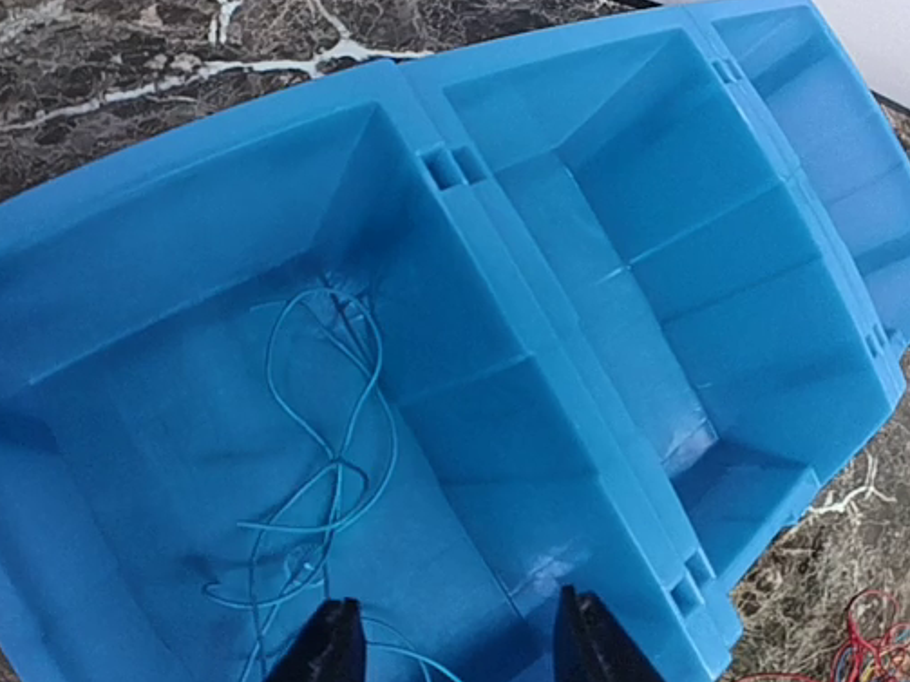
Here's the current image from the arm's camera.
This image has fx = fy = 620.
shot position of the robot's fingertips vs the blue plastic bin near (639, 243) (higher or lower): lower
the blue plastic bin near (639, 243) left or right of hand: right
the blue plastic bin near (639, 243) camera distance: 31.0 cm
